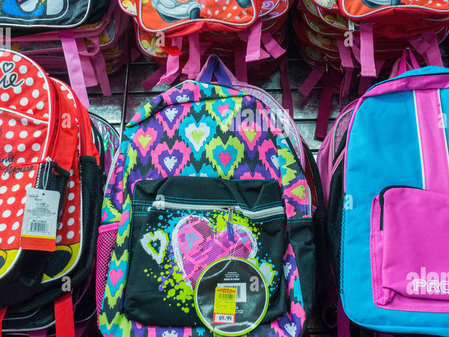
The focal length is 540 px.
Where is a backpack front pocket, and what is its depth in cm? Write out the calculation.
Pixel: (202, 241)
Endpoints: (127, 277), (285, 212)
Span in the image = √((285 - 127)² + (277 - 212)²) = 171 px
True span ≈ 25.8 cm
Depth = focal length × true span / span in the image = 540 × 25.8 / 171 = 81.5 cm
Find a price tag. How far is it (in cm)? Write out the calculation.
Pixel: (40, 219)
Endpoints: (37, 250), (42, 189)
Span in the image = √((42 - 37)² + (250 - 189)²) = 61 px
True span ≈ 8.7 cm
Depth = focal length × true span / span in the image = 540 × 8.7 / 61 = 77.0 cm
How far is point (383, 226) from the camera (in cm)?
80.4
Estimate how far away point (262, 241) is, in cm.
81.2
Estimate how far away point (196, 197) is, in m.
0.821
